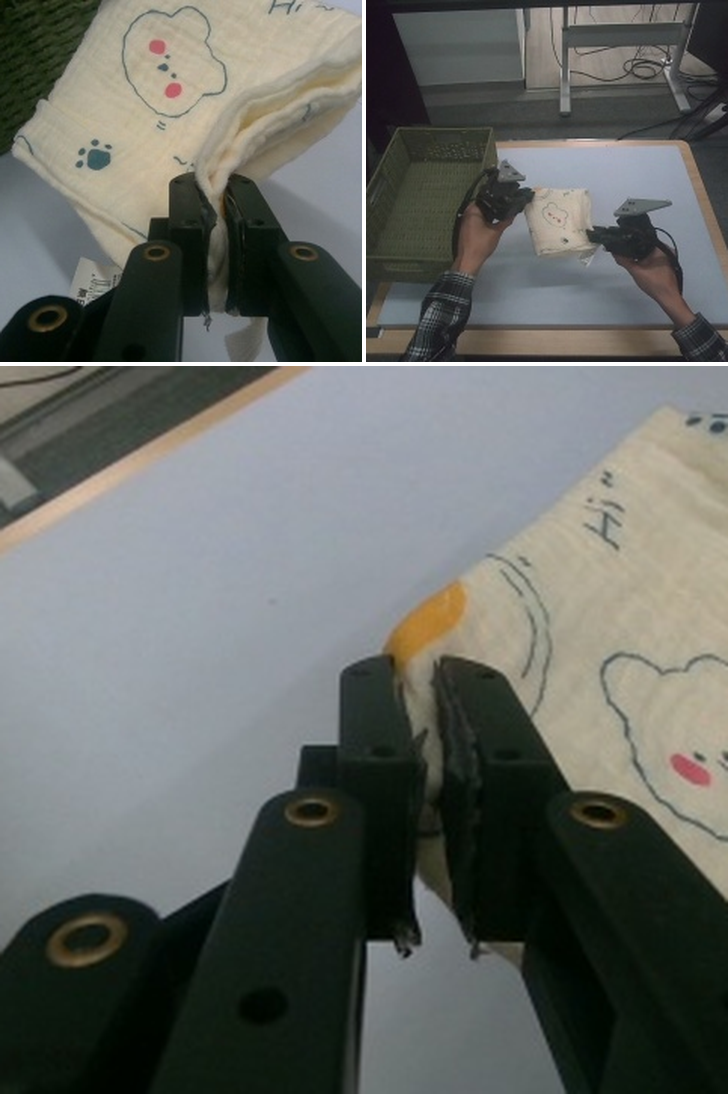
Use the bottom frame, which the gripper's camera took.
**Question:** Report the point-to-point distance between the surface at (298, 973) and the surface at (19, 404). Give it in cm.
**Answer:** About 185.8 cm, straight-line.

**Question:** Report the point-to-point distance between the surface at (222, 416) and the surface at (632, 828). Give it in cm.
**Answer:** About 39.4 cm, straight-line.

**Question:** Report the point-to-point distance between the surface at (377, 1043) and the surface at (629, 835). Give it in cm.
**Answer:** About 16.7 cm, straight-line.

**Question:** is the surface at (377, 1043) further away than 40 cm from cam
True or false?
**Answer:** False

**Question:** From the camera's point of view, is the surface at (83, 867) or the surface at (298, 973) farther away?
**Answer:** The surface at (83, 867) is further away.

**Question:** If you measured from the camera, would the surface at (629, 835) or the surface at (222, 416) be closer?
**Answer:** The surface at (629, 835).

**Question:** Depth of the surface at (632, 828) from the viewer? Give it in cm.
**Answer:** 7.4 cm or so.

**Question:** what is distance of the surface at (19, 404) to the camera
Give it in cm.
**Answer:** Its depth is about 153.8 cm.

